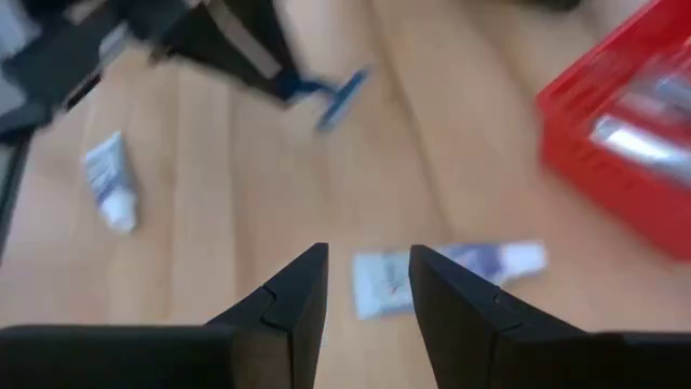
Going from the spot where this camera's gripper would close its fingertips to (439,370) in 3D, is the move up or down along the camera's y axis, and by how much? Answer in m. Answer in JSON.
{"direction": "down", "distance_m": 0.023}

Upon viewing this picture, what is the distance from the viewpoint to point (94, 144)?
297mm

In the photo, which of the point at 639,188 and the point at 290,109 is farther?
the point at 290,109

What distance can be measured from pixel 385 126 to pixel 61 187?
267 mm

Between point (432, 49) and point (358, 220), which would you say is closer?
point (358, 220)

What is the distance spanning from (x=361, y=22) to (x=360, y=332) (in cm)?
24.4

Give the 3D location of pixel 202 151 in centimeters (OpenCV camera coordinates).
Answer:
(-10.8, -3.4, 27.0)

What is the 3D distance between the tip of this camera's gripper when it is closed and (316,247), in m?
0.02

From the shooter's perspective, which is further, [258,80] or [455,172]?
[455,172]

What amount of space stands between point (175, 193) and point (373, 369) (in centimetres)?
18.3

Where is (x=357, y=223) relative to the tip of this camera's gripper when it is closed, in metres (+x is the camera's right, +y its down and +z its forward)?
(-0.001, -0.001, 0.112)

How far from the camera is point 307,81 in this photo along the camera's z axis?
8.08 inches

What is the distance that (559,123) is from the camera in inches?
6.89

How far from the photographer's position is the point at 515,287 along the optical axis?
7.41 inches

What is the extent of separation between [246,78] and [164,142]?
131 millimetres

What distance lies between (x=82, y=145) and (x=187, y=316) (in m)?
0.19

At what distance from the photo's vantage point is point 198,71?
30.9cm

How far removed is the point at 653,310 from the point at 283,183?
0.717 feet

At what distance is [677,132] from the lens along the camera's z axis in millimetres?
202

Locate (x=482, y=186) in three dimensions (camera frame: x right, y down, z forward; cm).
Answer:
(8.6, -0.6, 21.5)

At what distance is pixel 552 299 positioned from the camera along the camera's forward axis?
0.598 ft

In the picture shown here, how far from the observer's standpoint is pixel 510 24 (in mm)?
263

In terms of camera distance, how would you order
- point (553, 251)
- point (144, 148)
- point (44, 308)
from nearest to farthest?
point (553, 251), point (44, 308), point (144, 148)

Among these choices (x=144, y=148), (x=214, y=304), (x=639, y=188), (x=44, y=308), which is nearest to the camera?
(x=639, y=188)

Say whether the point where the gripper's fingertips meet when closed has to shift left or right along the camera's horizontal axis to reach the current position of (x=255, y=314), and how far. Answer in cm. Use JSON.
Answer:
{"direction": "left", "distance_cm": 2.6}

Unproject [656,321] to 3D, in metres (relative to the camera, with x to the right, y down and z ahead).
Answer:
(0.154, 0.061, 0.170)

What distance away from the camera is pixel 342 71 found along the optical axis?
0.28 meters
